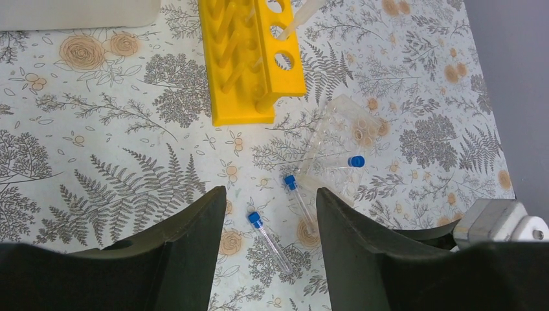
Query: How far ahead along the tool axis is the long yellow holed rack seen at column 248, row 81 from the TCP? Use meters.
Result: 0.212 m
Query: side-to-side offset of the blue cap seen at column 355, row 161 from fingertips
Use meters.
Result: right by 0.089 m
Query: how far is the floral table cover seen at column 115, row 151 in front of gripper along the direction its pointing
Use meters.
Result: 0.105 m
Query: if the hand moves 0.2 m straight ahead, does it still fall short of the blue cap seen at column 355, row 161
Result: nope
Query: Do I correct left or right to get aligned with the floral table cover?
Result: left
